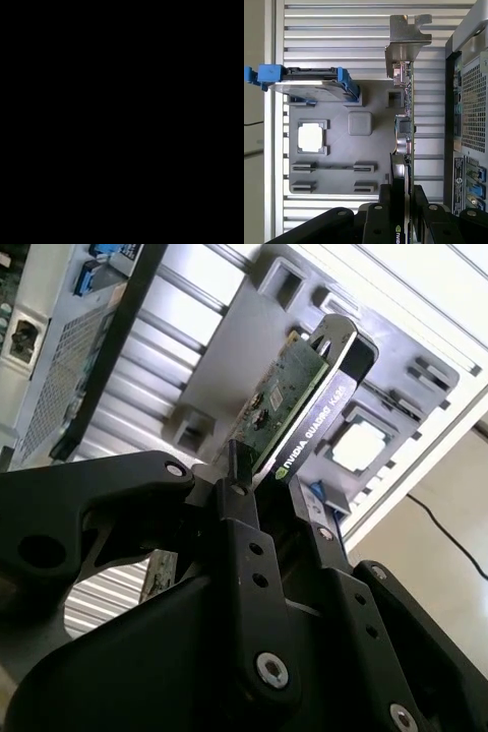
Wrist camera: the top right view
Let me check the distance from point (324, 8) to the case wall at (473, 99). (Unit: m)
0.315 meters
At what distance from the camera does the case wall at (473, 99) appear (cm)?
28.2 centimeters
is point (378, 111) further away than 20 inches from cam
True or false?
False
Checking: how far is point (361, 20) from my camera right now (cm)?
40.7 centimeters
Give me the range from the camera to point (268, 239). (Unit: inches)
16.8 inches
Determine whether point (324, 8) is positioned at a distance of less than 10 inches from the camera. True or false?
False
